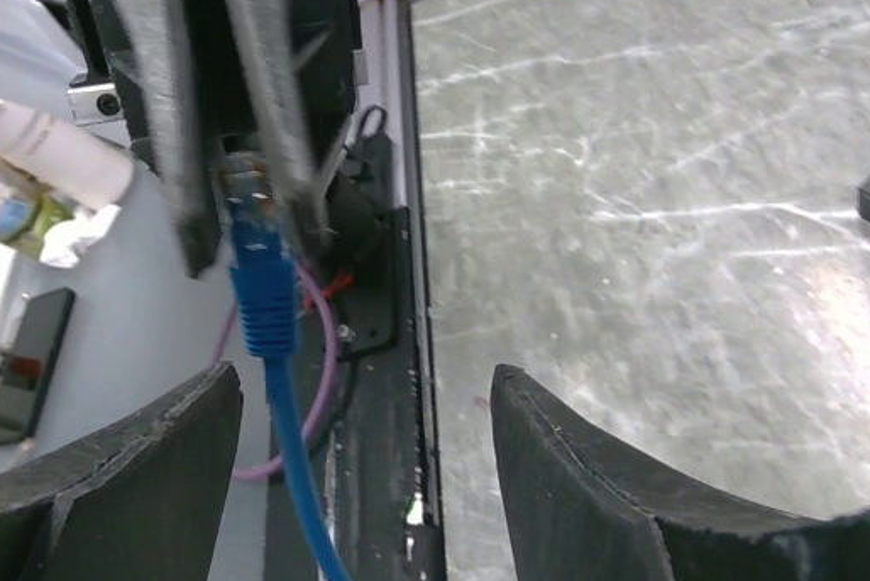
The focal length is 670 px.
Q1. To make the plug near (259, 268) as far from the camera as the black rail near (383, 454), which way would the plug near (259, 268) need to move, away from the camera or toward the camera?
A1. Away from the camera.

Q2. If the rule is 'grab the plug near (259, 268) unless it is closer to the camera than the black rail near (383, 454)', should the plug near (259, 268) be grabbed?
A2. No.

